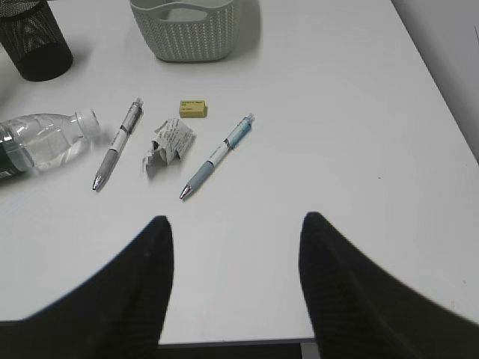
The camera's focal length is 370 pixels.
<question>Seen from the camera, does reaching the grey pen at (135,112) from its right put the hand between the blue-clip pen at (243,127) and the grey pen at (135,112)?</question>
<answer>yes</answer>
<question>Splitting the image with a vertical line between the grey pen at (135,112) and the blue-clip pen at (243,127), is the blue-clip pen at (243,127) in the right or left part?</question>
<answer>right</answer>
